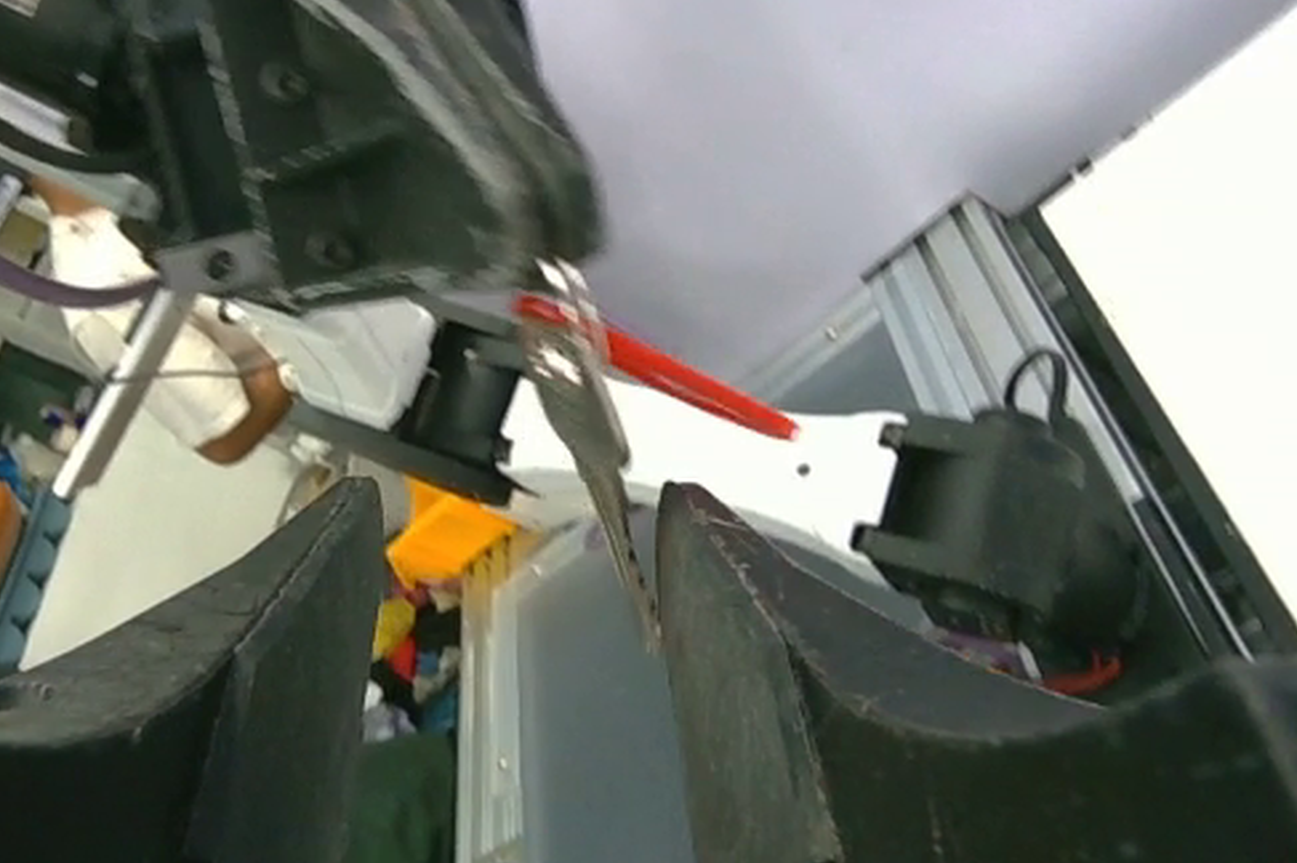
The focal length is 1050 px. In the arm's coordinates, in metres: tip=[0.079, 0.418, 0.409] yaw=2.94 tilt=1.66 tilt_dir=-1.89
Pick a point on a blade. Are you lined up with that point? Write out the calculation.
Blade: at (592, 451)
Where the gripper would land if lowered vertically: right of the picture
Gap right in the picture ≈ 0.014 m (measured parallel to the ground, though from here the point appears left of the landing spot)
Gap up in the picture ≈ 0.000 m
Picture right, in the arm's axes = (cos(yaw), sin(yaw)) = (cos(2.94), sin(2.94)) = (-0.980, 0.200)
Picture up, in the arm's axes = (-sin(yaw), cos(yaw)) = (-0.200, -0.980)
Move = gap right × picture right + gap up × picture up = 0.014 × (-0.980, 0.200) + 0.000 × (-0.200, -0.980) = (-0.014, 0.003) m
New position = tip + move = (0.079, 0.418) + (-0.014, 0.003) = (0.065, 0.421) m
Distance to move = √((-0.014)² + 0.003²) = 0.014 m
Lined up (within 0.02 m)? 0.014 < 0.02, so yes
